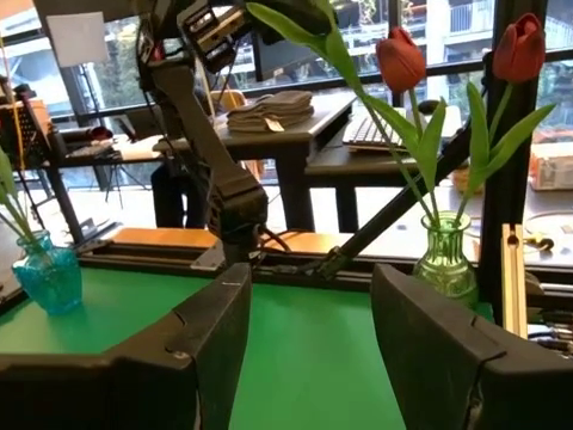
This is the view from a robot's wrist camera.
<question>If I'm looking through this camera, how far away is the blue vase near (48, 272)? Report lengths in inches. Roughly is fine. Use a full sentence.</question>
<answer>Measured from the camera, the blue vase near (48, 272) is 23 inches away.</answer>
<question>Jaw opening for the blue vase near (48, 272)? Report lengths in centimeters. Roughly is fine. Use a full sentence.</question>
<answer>Side to side, the width of the blue vase near (48, 272) is about 9 centimeters.</answer>
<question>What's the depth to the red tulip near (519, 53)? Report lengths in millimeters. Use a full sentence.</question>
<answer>The camera is separated from the red tulip near (519, 53) by 295 millimeters.</answer>
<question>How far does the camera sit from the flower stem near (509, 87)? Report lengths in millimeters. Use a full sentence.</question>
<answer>The flower stem near (509, 87) sits 323 millimeters from the camera.</answer>
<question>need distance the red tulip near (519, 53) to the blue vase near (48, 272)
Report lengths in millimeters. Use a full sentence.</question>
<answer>A straight line from the red tulip near (519, 53) to the blue vase near (48, 272) would be 637 millimeters long.</answer>
